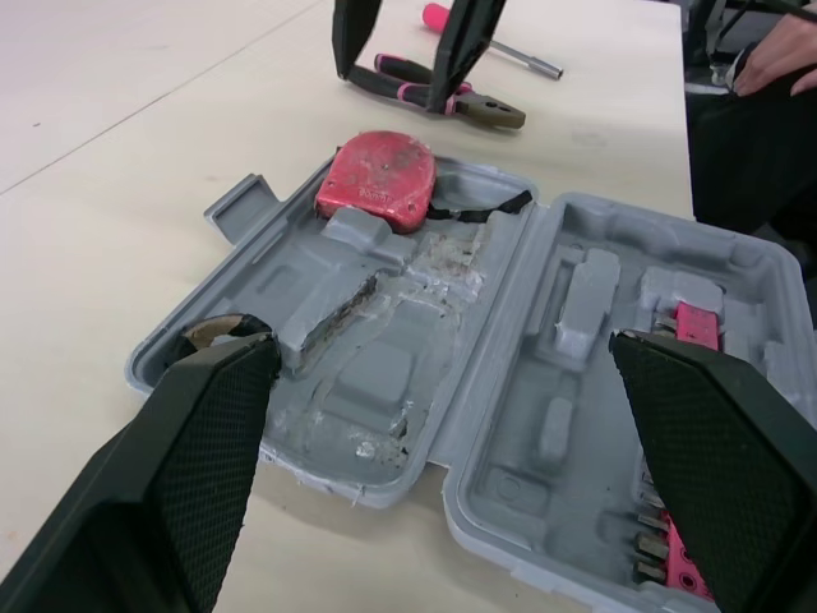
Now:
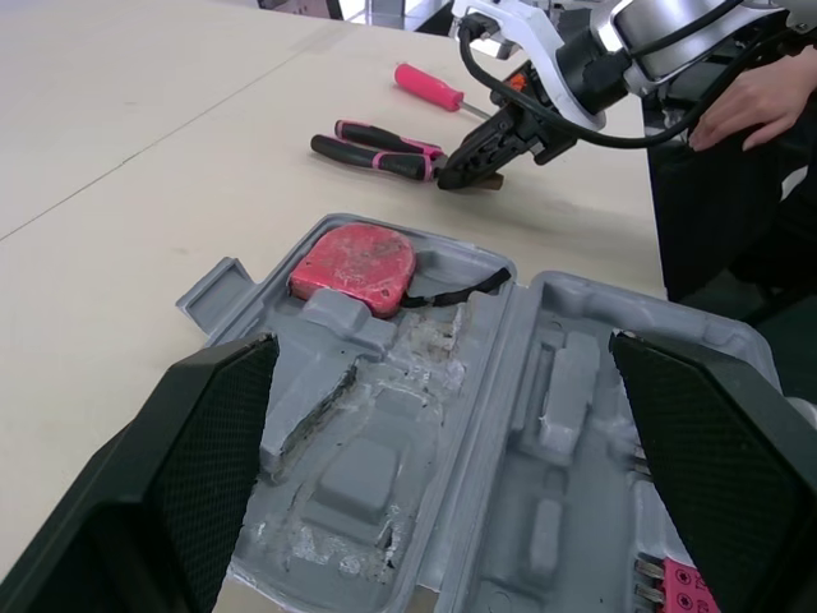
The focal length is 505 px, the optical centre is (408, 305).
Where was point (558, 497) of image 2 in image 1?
[570, 397]
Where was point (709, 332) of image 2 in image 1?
[736, 252]
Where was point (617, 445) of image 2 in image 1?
hidden
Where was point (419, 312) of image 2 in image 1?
[440, 229]
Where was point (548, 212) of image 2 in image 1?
[575, 144]
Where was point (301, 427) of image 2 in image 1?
[321, 328]
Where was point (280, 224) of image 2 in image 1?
[304, 154]
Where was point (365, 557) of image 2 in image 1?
[380, 444]
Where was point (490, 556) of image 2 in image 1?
[501, 445]
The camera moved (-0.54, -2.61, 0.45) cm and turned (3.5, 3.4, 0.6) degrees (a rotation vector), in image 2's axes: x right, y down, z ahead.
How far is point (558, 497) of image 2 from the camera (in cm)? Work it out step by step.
Match in image 1: (570, 397)
Lens distortion: small
With the camera's turn undone = (570, 397) rotated by (-3.5, -3.4, -0.6) degrees = (540, 426)
Parallax in y = 426 - 497 = -71 px
Pixels from centre = 426 - 305 = 121 px
Depth = (focal length * move down - pixels from centre * move ahead) / parallax = (505 * (-2.61) - 121 * 0.45) / (-71) = (-1318.05 - 54.45) / (-71) = -1372.5 / (-71) = 19.3 cm
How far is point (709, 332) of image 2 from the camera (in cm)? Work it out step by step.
Match in image 1: (736, 252)
Lens distortion: small
With the camera's turn undone = (736, 252) rotated by (-3.5, -3.4, -0.6) degrees = (693, 281)
Parallax in y = 281 - 332 = -51 px
Pixels from centre = 281 - 305 = -24 px
Depth = (focal length * move down - pixels from centre * move ahead) / parallax = (505 * (-2.61) - (-24) * 0.45) / (-51) = (-1318.05 - (-10.8)) / (-51) = -1307.25 / (-51) = 25.6 cm
